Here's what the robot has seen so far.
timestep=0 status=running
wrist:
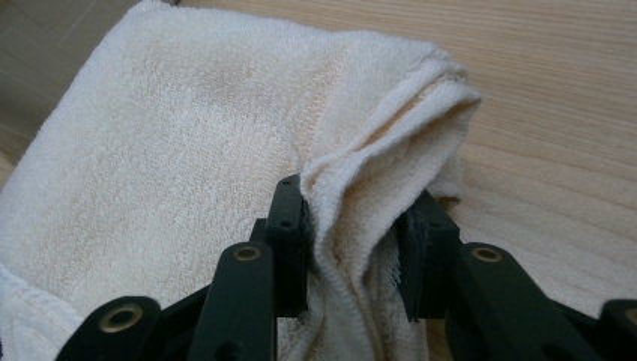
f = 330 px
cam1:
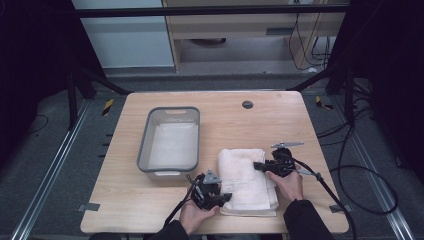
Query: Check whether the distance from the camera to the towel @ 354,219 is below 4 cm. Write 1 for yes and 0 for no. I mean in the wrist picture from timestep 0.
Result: 0
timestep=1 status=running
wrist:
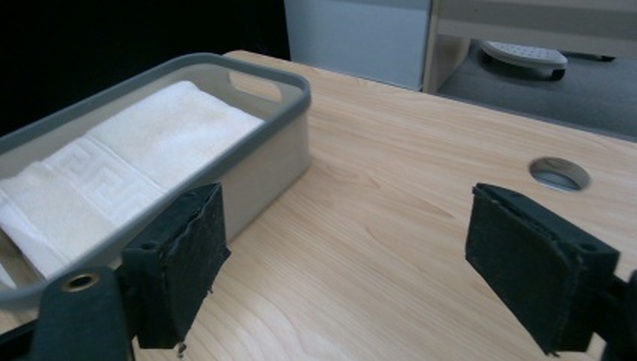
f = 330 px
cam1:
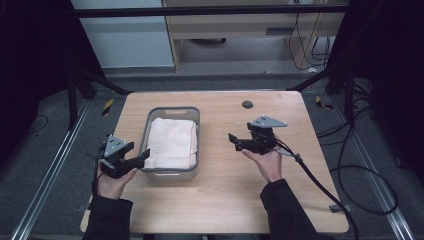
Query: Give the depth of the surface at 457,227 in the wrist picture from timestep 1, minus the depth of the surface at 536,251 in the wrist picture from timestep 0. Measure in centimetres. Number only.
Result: 17.1
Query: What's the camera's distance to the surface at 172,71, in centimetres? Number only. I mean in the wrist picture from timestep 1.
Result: 36.8
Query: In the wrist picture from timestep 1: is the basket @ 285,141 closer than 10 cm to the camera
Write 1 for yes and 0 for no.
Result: 0
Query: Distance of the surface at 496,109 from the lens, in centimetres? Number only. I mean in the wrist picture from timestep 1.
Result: 140.2
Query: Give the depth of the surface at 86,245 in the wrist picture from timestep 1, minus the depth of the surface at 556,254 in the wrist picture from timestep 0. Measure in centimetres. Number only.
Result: 13.5
